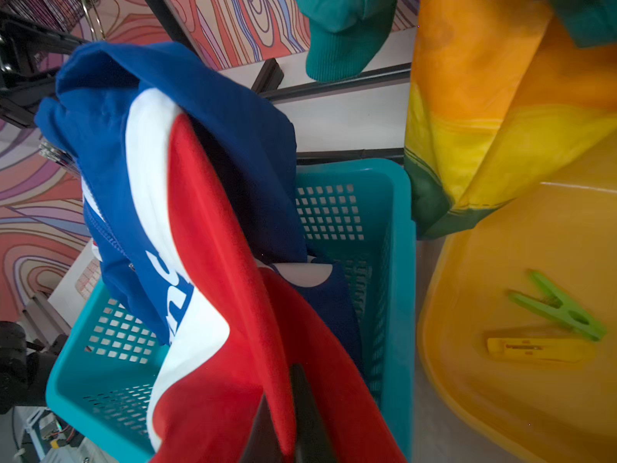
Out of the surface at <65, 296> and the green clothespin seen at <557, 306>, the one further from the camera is the surface at <65, 296>.
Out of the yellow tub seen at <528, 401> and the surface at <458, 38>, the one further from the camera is the yellow tub seen at <528, 401>.
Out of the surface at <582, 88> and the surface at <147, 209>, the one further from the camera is the surface at <582, 88>.
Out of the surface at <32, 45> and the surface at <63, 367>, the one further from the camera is the surface at <63, 367>.
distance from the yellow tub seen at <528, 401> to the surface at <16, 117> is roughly 48.2 centimetres
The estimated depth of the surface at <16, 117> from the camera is 21.1 centimetres.
